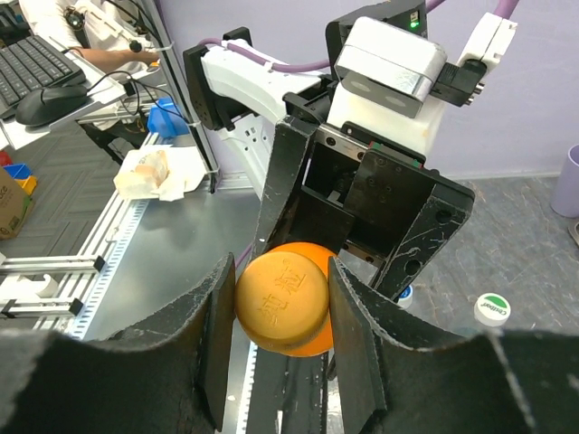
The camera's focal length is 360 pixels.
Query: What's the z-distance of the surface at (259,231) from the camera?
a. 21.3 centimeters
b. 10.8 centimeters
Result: a
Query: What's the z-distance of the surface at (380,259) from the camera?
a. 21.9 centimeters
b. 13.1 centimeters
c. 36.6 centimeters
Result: a
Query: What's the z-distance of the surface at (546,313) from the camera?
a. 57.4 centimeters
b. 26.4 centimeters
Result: a
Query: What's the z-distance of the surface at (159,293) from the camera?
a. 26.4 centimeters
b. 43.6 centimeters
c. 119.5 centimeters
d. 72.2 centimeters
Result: d
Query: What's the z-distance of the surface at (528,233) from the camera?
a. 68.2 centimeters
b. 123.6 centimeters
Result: a
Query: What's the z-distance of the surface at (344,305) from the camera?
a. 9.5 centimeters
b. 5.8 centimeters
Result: a
